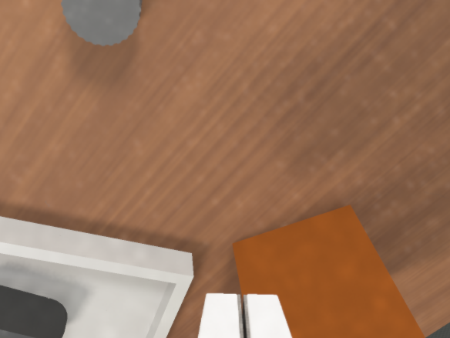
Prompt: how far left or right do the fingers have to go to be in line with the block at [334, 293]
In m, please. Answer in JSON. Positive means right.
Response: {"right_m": 0.033}

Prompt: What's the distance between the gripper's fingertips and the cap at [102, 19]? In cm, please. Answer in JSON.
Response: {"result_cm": 9.3}

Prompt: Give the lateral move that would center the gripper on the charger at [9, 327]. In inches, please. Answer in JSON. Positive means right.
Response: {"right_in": -3.5}

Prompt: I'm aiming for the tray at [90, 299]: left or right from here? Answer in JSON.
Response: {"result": "left"}

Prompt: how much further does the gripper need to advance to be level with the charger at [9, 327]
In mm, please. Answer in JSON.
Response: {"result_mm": 26}

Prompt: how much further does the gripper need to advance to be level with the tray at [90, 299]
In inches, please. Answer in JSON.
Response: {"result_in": 2.0}

